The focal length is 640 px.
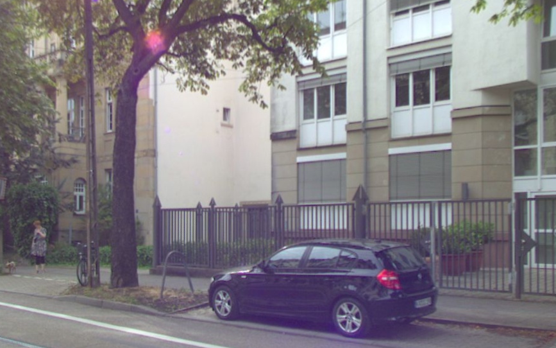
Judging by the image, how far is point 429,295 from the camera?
9.67 meters

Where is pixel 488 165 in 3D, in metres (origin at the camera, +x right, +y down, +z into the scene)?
(6.18, -0.22, 19.69)

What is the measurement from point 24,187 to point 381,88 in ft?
52.4

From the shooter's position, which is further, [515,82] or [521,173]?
[521,173]

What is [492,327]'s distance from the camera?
33.6 ft

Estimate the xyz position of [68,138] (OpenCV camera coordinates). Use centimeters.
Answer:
(-987, -166, 2956)

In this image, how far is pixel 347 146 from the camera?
2262 cm

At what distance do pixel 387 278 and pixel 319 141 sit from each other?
14.4 m

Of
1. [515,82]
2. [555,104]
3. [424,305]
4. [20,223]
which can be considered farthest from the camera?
[20,223]

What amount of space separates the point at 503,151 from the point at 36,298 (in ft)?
45.3

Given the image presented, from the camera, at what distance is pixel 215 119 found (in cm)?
3306

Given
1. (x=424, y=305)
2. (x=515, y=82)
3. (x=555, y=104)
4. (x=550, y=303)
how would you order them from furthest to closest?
1. (x=555, y=104)
2. (x=515, y=82)
3. (x=550, y=303)
4. (x=424, y=305)

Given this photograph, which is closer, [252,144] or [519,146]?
[519,146]

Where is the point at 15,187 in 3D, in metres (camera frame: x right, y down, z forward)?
(-11.49, 0.55, 27.06)

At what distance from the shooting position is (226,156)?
3366 centimetres

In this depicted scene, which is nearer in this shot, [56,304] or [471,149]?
[56,304]

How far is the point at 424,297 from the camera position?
379 inches

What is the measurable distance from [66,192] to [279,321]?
74.5ft

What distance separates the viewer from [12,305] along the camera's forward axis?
13885 millimetres

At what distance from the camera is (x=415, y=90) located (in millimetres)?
26657

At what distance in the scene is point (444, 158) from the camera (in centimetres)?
2049

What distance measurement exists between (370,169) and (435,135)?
93.4 inches

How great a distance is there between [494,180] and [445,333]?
1036 centimetres
